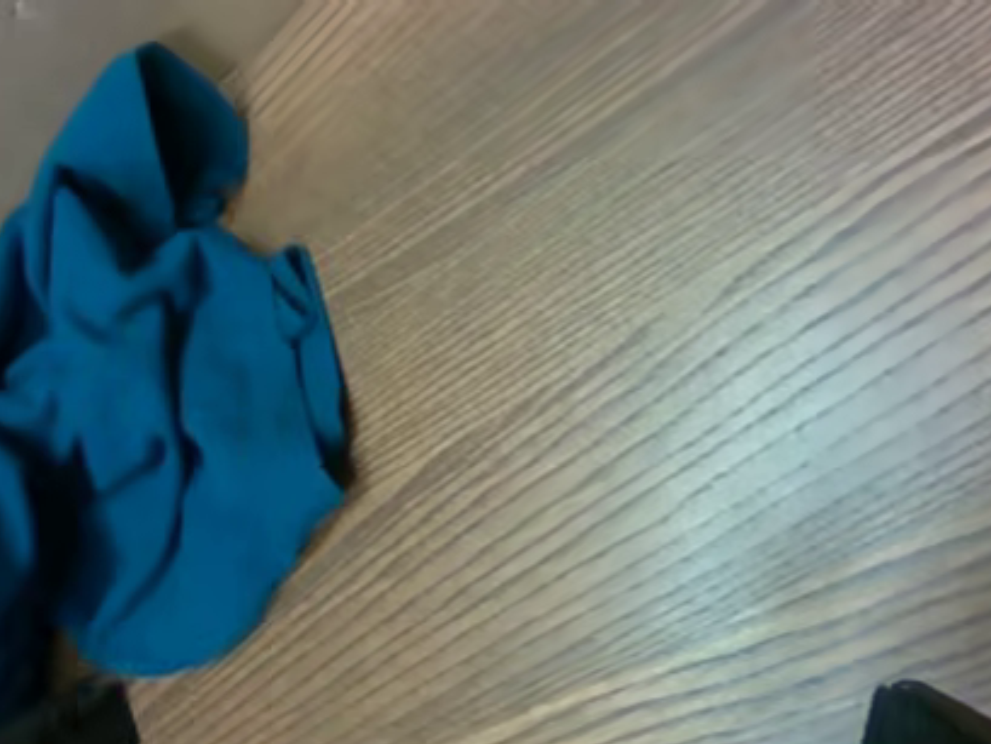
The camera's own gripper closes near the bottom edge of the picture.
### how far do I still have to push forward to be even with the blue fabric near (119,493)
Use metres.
0.271

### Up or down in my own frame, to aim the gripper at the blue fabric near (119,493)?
down

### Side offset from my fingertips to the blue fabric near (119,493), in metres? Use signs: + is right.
-0.191

